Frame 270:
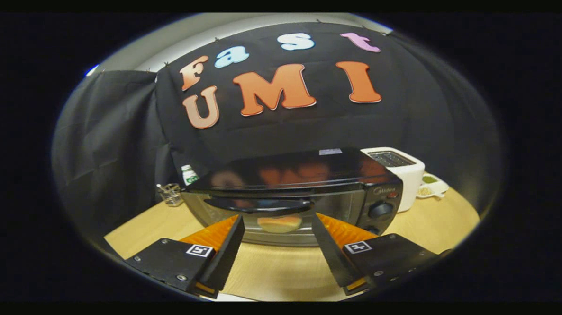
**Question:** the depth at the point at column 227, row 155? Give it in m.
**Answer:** about 0.720 m

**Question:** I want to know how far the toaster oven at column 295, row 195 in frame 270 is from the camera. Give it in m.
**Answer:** about 0.148 m

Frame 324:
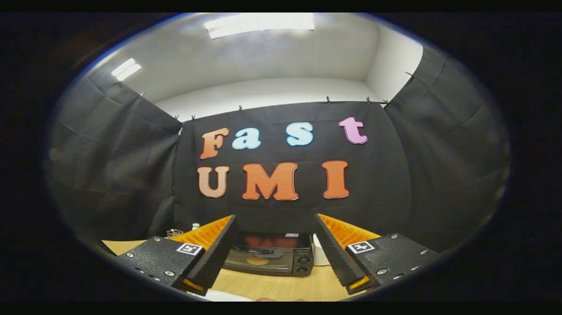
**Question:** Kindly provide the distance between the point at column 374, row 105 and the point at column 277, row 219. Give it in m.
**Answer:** about 1.309 m

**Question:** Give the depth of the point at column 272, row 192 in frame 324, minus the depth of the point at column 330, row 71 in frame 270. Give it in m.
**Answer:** 0.334 m

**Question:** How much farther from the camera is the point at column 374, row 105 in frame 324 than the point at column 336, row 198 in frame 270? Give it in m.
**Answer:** 0.885 m

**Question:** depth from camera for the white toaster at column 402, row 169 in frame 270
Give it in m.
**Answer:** about 0.188 m

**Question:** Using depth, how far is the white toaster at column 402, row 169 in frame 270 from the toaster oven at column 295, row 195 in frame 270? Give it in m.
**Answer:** about 0.180 m

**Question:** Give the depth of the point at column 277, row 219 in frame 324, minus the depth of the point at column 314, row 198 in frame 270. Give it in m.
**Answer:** 0.590 m

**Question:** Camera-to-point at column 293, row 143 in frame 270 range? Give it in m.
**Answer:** about 0.611 m

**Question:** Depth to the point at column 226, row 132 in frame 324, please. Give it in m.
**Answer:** about 1.063 m

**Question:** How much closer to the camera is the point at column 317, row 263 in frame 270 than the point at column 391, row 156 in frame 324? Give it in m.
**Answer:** 0.632 m

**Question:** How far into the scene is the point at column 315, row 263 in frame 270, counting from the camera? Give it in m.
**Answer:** about 0.159 m

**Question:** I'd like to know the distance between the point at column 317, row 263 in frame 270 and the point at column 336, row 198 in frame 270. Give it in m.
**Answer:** about 0.161 m

